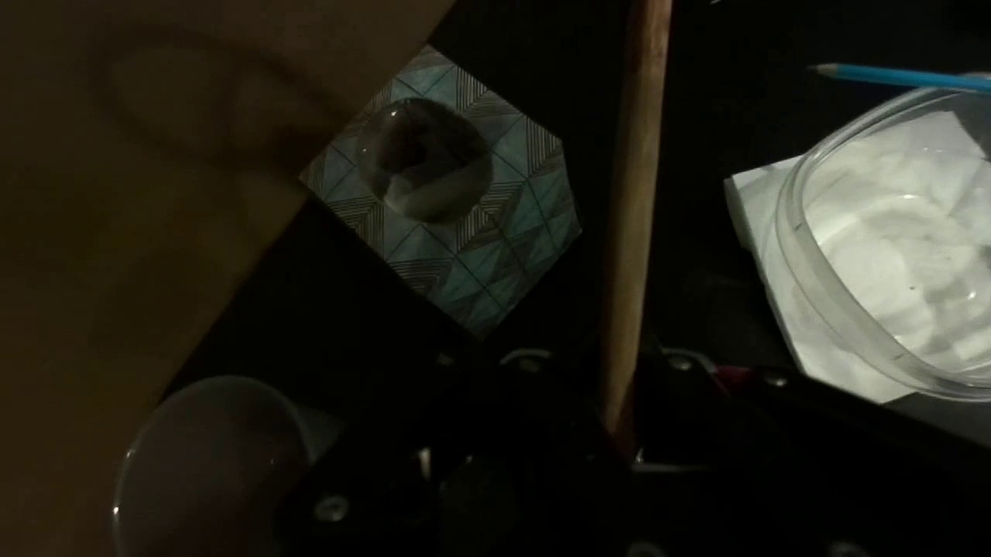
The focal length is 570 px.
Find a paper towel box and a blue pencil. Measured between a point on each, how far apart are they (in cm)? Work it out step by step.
Paper towel box: pixel (473, 261), depth ≈ 31.7 cm
Blue pencil: pixel (852, 72), depth ≈ 31.2 cm
Difference across the image ≈ 23.3 cm
Depth difference = 31.7 - 31.2 = 0.5 cm
Total distance = √(difference across the image² + depth difference²) = √(23.3² + 0.5²) = 23.3 cm
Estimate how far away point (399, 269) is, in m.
0.303
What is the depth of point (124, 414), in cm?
43.3
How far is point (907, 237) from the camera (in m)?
0.369
